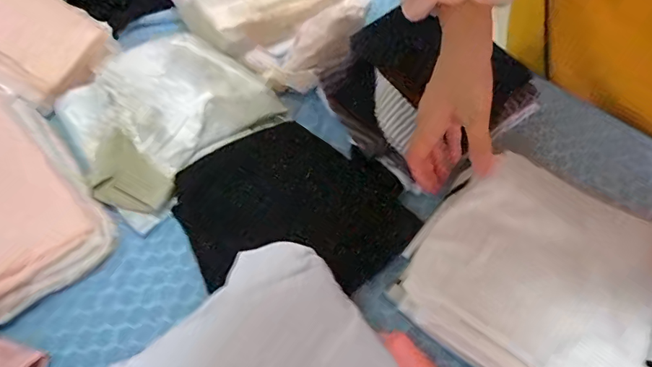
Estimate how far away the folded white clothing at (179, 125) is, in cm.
56.0
